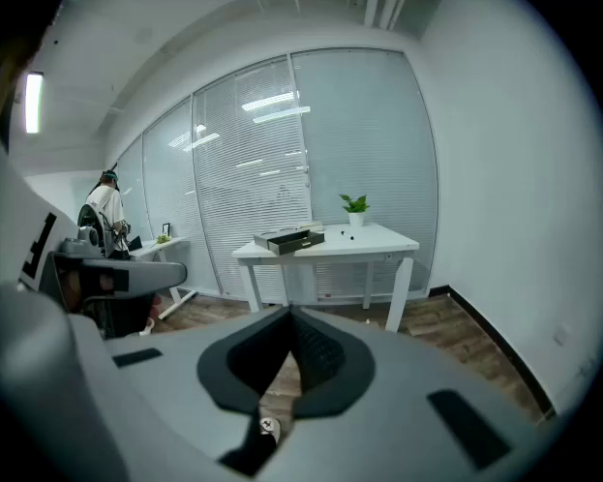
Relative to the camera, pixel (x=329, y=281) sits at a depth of 1227 millimeters.
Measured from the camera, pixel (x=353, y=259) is 558 millimeters away.
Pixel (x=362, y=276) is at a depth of 1174 millimeters.
